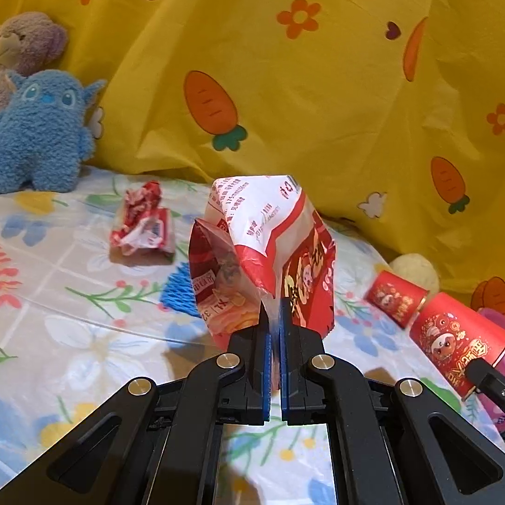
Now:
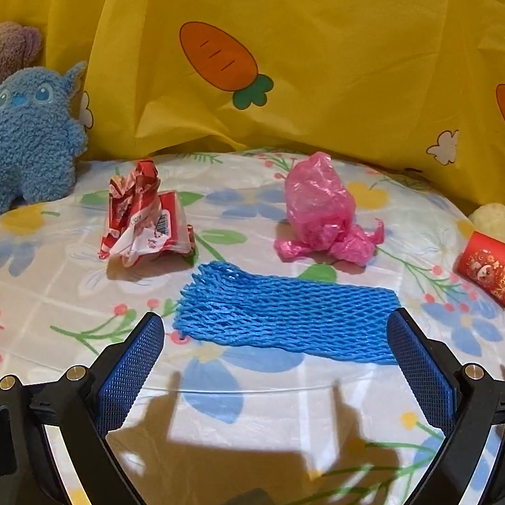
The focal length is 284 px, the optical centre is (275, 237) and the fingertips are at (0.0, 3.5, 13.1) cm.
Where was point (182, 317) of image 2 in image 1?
[167, 294]
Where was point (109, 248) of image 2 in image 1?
[120, 238]
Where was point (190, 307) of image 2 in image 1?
[173, 288]
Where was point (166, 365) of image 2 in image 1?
[155, 323]
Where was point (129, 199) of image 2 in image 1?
[140, 207]
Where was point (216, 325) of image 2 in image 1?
[190, 302]
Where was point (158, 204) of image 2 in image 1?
[156, 215]
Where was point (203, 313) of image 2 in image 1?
[181, 293]
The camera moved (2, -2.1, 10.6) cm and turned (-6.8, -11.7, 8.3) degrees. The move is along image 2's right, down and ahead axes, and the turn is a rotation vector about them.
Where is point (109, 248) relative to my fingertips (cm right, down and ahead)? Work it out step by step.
In image 1: (120, 238)
Lens distortion: large, but it mostly cancels out here
Corrected for the turn = (120, 238) rotated by (6.8, 11.7, -8.3) degrees = (187, 222)
Disparity in x = 187 - 109 = 78 px
Pixels from centre = 187 - 275 = -88 px
Depth = (focal length * move right - pixels from centre * move ahead) / disparity = (284 * 2 - (-88) * 10.6) / 78 = (568 - (-932.8)) / 78 = 1500.8 / 78 = 19.2 cm
Right of the camera: about -12.8 cm
Down from the camera: about 0.8 cm
From the fingertips = (right, down, depth) - fingertips = (-12.8, 0.8, 19.2) - (0.0, 3.5, 13.1) = (-12.8, -2.7, 6.1) cm
Between the fingers? no
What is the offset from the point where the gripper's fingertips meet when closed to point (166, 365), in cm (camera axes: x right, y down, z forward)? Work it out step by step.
In image 1: (155, 323)
Lens distortion: large, but it mostly cancels out here
Corrected for the turn = (155, 323) rotated by (6.8, 11.7, -8.3) degrees = (231, 294)
Disparity in y = 294 - 365 = -71 px
Pixels from centre = 294 - 237 = 57 px
Depth = (focal length * move down - pixels from centre * move ahead) / disparity = (284 * (-2.1) - 57 * 10.6) / (-71) = (-596.4 - 604.2) / (-71) = -1200.6 / (-71) = 16.9 cm
Right of the camera: about -7.4 cm
Down from the camera: about 8.7 cm
From the fingertips = (right, down, depth) - fingertips = (-7.4, 8.7, 16.9) - (0.0, 3.5, 13.1) = (-7.4, 5.2, 3.8) cm
Between the fingers? no
